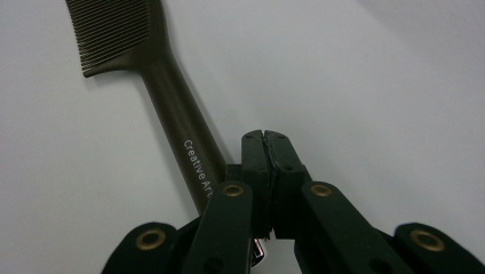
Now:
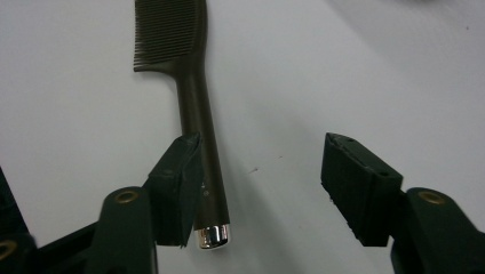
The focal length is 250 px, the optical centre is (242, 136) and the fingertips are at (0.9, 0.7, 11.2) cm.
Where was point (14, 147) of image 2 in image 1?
out of view
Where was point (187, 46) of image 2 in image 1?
[143, 31]
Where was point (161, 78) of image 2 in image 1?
[121, 77]
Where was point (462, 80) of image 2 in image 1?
out of view
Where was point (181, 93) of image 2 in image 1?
[151, 86]
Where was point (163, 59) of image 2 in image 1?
[116, 54]
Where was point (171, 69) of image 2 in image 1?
[130, 62]
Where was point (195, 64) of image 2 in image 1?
[159, 48]
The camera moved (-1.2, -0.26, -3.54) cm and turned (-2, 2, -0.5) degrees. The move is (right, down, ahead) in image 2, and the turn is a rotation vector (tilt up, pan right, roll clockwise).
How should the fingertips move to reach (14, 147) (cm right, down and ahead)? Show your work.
Match in image 1: out of view, so can't triangulate
Depth: about 14.7 cm
Right of the camera: about -13.6 cm
Down from the camera: about 0.7 cm
From the fingertips = (right, down, depth) - fingertips = (-13.6, 0.7, 14.7) - (0.9, 0.7, 11.2) = (-14.5, 0.0, 3.5) cm
Between the fingers? no
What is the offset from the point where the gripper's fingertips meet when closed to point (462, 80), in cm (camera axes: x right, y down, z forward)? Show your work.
Match in image 1: out of view, so can't triangulate
Depth: about 18.7 cm
Right of the camera: about 16.7 cm
Down from the camera: about -4.3 cm
From the fingertips = (right, down, depth) - fingertips = (16.7, -4.3, 18.7) - (0.9, 0.7, 11.2) = (15.8, -5.0, 7.5) cm
Between the fingers? no
